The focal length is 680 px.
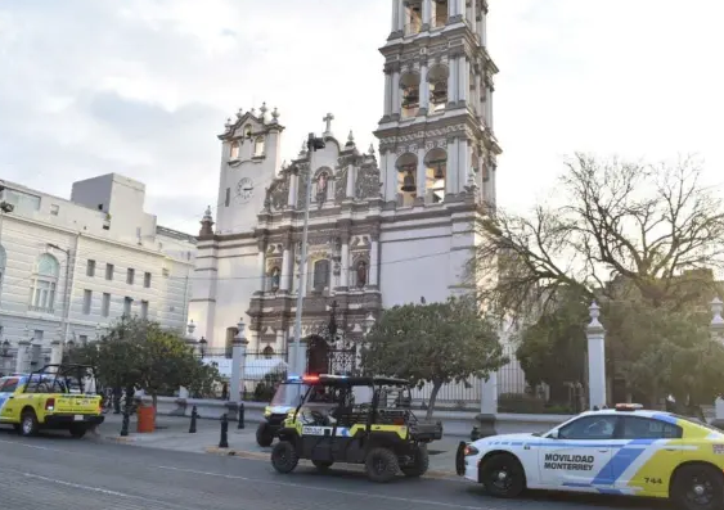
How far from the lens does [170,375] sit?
23.1 meters

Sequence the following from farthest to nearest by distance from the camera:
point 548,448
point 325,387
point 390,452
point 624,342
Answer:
point 624,342, point 325,387, point 390,452, point 548,448

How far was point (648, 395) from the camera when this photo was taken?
57.4ft

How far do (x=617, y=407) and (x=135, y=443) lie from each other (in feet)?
44.7

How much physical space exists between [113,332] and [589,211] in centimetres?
1764

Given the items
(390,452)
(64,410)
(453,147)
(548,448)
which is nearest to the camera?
(548,448)

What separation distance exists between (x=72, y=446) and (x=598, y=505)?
12.4 metres

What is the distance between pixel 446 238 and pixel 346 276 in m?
6.28

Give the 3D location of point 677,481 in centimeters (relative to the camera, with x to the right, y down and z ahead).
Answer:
(437, 314, 940)

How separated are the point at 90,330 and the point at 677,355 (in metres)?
43.8

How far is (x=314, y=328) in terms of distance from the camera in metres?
38.5

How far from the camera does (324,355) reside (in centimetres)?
3637

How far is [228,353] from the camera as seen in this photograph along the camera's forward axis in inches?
1349

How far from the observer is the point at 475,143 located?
3893 centimetres

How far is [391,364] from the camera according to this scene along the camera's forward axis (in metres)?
18.8

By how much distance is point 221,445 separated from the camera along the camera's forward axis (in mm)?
17635

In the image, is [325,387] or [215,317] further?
[215,317]

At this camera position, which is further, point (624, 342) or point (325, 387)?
point (624, 342)

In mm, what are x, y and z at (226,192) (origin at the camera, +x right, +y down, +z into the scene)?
(-8880, -4146, 44992)

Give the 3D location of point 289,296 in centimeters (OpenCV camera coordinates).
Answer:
(-419, 239, 3974)

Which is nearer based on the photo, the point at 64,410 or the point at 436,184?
the point at 64,410

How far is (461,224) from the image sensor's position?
115 ft

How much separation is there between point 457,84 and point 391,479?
98.4 feet
